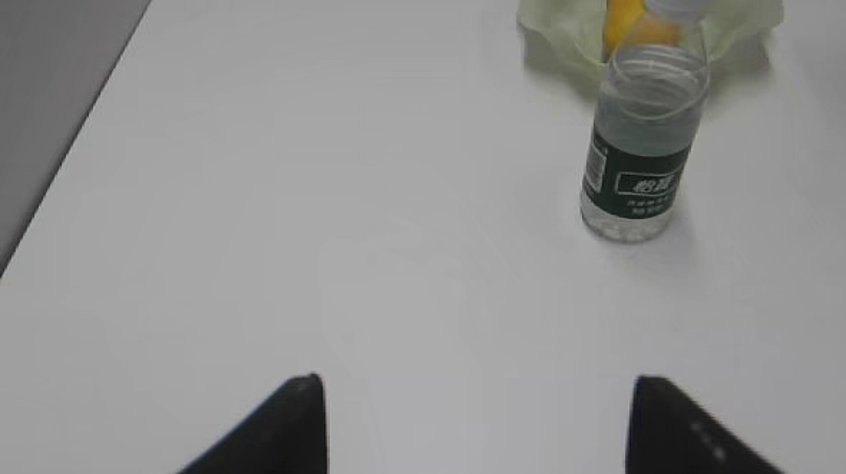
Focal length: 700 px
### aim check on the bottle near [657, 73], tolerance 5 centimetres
no

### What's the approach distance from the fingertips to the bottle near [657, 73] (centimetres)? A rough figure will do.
27 centimetres

